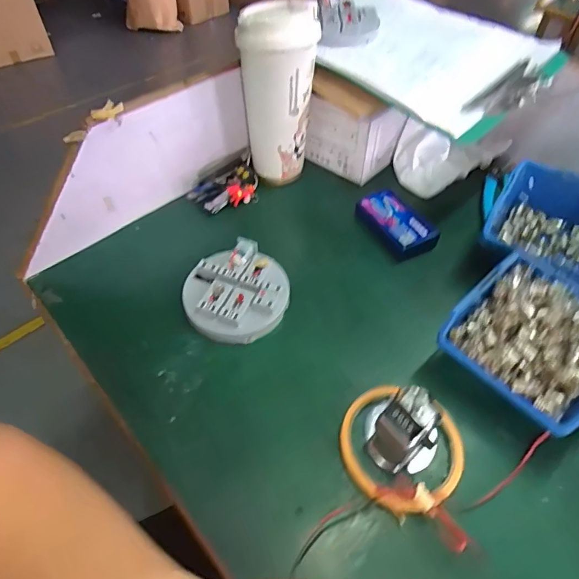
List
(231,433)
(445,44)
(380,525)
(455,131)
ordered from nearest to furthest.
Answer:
(380,525) < (231,433) < (455,131) < (445,44)

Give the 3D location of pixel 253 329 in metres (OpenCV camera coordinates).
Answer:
(-0.034, 0.036, 0.400)

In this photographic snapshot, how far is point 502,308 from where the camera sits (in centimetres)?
36.4

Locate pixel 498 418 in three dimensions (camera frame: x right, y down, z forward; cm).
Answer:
(17.1, 10.5, 37.0)

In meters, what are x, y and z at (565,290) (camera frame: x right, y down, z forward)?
(0.230, 0.000, 0.370)

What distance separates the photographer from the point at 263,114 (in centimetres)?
49.8

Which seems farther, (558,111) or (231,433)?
(558,111)

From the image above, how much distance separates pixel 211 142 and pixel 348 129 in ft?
0.555

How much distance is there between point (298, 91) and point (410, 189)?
0.192 m

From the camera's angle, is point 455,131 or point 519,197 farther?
point 519,197

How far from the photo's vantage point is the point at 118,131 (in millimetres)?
416

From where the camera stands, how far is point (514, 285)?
0.375 m

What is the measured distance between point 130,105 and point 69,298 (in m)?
0.222

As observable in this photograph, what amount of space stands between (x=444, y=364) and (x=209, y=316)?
0.215 meters

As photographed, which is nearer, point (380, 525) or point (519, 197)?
point (380, 525)

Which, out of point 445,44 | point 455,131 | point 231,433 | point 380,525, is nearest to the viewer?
point 380,525

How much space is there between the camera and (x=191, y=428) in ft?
1.187

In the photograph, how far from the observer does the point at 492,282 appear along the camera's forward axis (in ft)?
1.241

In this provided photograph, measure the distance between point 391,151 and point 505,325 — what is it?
302 mm

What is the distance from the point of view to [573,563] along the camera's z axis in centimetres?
31.1

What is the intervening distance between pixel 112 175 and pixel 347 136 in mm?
282

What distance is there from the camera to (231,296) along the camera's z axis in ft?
1.354

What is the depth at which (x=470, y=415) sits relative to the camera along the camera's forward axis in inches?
14.70
